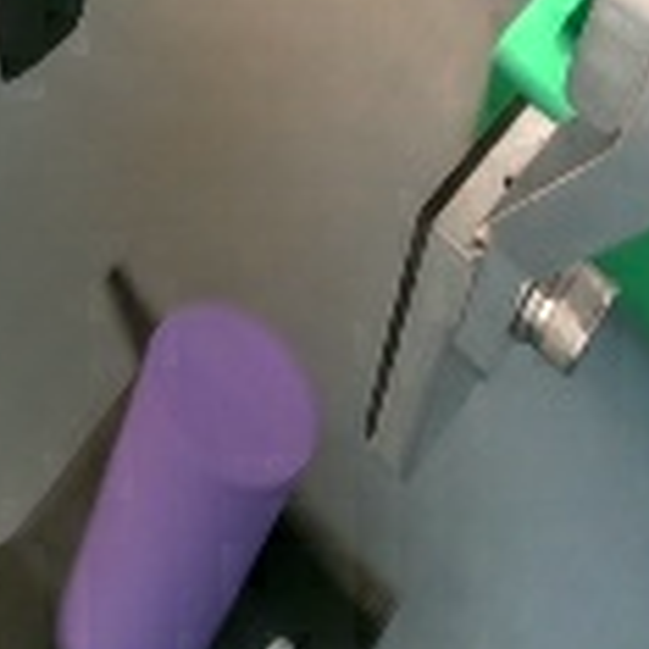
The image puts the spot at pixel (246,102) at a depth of 0.380 meters.
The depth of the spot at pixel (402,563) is 0.329 meters.
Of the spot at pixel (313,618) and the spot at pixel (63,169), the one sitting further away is the spot at pixel (63,169).
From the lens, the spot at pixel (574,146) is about 0.105 meters away.
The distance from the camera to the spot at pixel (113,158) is 0.372 meters.
